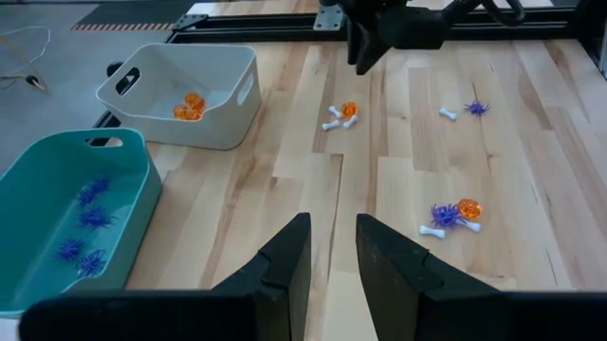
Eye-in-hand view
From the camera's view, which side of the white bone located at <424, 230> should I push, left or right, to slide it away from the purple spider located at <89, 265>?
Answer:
left
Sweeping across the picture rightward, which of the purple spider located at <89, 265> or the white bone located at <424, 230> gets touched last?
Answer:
the white bone
